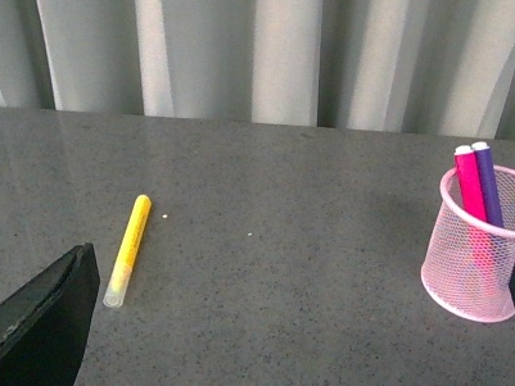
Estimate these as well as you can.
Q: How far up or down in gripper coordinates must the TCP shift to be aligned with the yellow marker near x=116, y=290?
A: down: 23.0 cm
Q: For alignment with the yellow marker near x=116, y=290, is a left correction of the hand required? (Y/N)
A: Y
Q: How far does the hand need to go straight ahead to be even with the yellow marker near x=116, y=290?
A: about 22.5 cm
